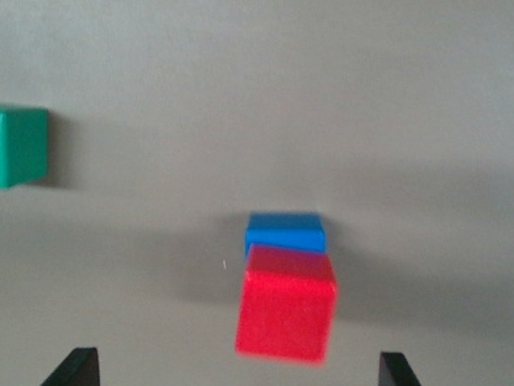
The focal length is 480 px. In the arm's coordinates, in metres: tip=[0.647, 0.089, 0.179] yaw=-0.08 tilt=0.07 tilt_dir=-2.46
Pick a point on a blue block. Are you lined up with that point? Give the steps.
Blue block: pixel (285, 231)
Spot straight below the gripper: (263, 266)
Gap right in the picture ~ 0.011 m
Gap up in the picture ~ 0.010 m
Picture right, in the arm's axes = (cos(yaw), sin(yaw)) = (cos(-0.08), sin(-0.08)) = (0.997, -0.080)
Picture up, in the arm's axes = (-sin(yaw), cos(yaw)) = (0.080, 0.997)
Move = gap right * picture right + gap up * picture up = 0.011 * (0.997, -0.080) + 0.010 * (0.080, 0.997) = (0.012, 0.009) m
Goal = tip + move = (0.647, 0.089) + (0.012, 0.009) = (0.659, 0.098) m
Distance to move = sqrt(0.012**2 + 0.009**2) = 0.015 m
Lined up (within 0.02 m)? 0.015 < 0.02, so yes
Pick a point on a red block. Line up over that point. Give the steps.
Red block: pixel (285, 305)
Spot straight below the gripper: (263, 266)
Gap right in the picture ~ 0.012 m
Gap up in the picture ~ -0.020 m
Picture right, in the arm's axes = (cos(yaw), sin(yaw)) = (cos(-0.08), sin(-0.08)) = (0.997, -0.080)
Picture up, in the arm's axes = (-sin(yaw), cos(yaw)) = (0.080, 0.997)
Move = gap right * picture right + gap up * picture up = 0.012 * (0.997, -0.080) + (-0.020) * (0.080, 0.997) = (0.010, -0.021) m
Goal = tip + move = (0.647, 0.089) + (0.010, -0.021) = (0.657, 0.068) m
Distance to move = sqrt(0.010**2 + (-0.021)**2) = 0.023 m
Already lined up (within 0.02 m)? 0.023 >= 0.02, so no
